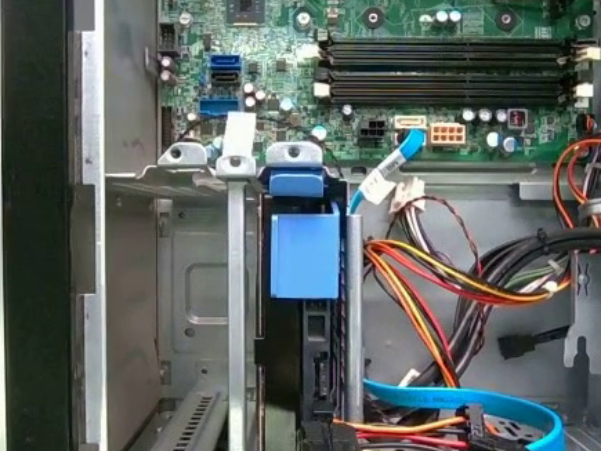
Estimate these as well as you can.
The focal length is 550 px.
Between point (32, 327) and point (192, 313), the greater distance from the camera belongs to point (192, 313).
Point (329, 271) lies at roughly 6.6 inches from the camera.
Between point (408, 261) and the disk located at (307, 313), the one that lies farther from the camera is point (408, 261).
